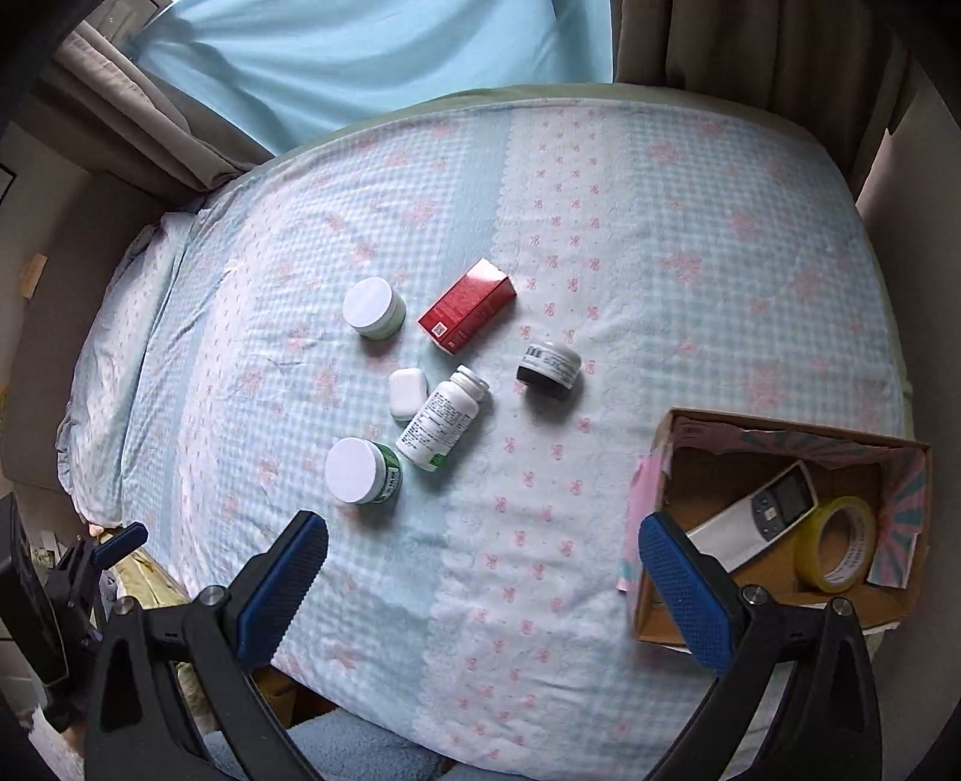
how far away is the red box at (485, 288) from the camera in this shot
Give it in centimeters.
37.6 cm
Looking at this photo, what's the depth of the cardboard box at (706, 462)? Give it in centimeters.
30.6 cm
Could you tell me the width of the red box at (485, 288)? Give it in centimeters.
5.5 cm
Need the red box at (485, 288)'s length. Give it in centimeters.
10.3 cm
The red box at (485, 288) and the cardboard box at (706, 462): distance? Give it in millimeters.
286 mm
